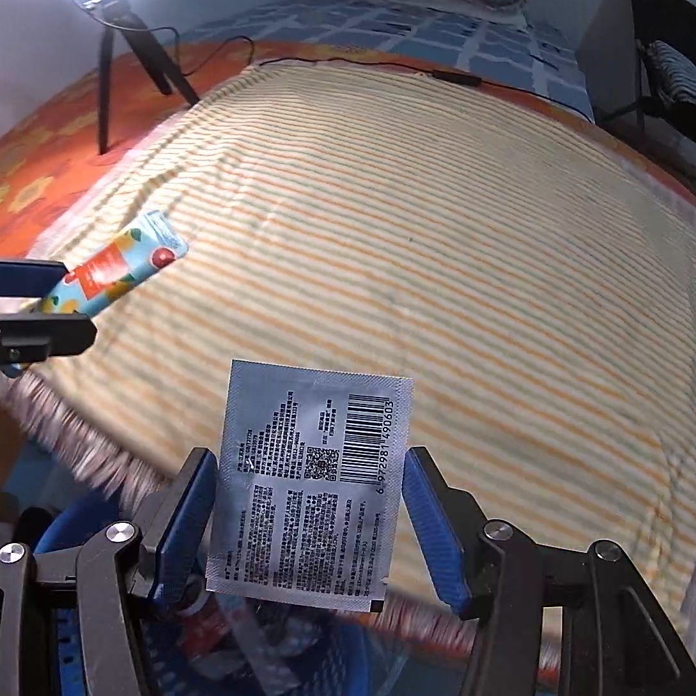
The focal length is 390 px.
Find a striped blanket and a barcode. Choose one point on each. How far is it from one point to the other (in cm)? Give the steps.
Striped blanket: at (369, 222), depth ≈ 25.8 cm
Barcode: at (365, 415), depth ≈ 11.9 cm
Gap in the image plane ≈ 11.2 cm
Depth gap = 25.8 - 11.9 = 13.9 cm
Straight-line distance = sqrt(gap in the image plane^2 + depth gap^2) = sqrt(11.2^2 + 13.9^2) = 17.9 cm
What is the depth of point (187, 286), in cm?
23.7
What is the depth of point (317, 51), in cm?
48.2
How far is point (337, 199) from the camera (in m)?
0.27
